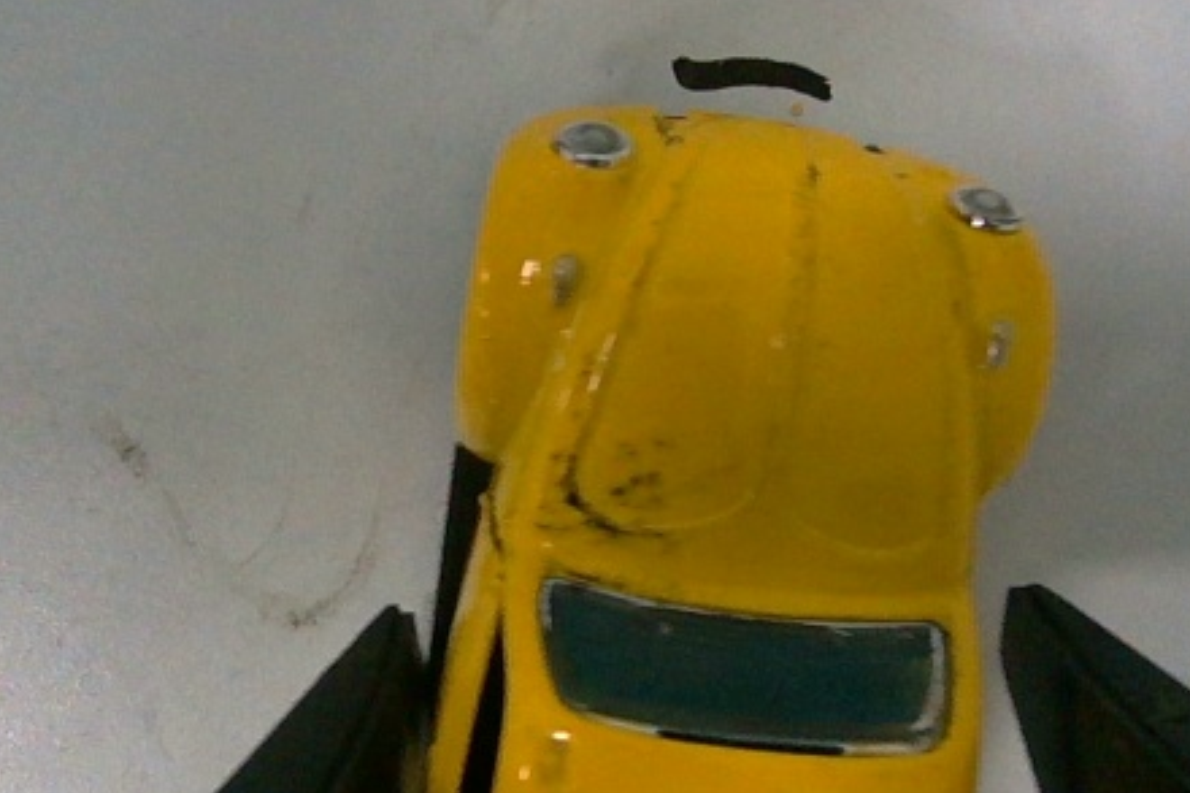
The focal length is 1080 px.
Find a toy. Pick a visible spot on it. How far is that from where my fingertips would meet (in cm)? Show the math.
Where the fingertips would meet: at (661, 620), depth: about 10.0 cm
Toy: at (755, 531), depth: about 7.9 cm
Forward = object depth - fingertip depth = 7.9 - 10.0 = -2.1 cm
Right of the fingertips: about 0.5 cm
Down from the fingertips: about -1.1 cm
Straight-line distance = sqrt(forward^2 + right^2 + down^2) = sqrt((-2.1)^2 + 0.5^2 + (-1.1)^2) = 2.4 cm
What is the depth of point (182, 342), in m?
0.100
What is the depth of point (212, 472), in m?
0.103
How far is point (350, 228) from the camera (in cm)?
10.0
